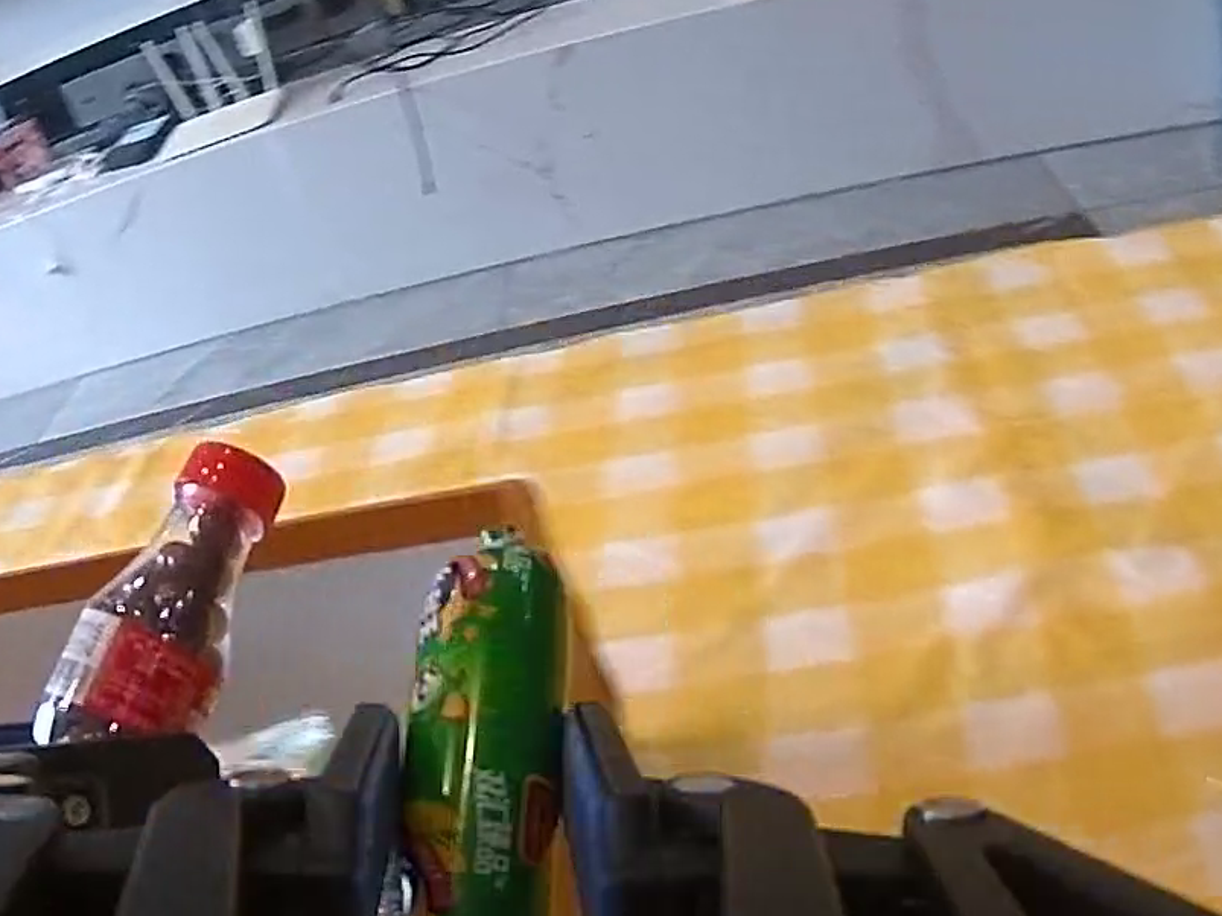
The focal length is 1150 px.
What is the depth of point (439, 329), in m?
1.534
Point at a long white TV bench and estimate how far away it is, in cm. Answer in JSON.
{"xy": [655, 76], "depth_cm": 143.3}
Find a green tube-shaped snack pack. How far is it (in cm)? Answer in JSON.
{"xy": [480, 776], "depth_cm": 12.2}
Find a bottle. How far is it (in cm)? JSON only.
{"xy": [168, 624], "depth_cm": 21.0}
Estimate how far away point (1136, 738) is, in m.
0.294
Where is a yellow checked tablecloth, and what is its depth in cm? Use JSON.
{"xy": [1035, 472], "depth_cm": 39.8}
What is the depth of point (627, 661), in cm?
39.8
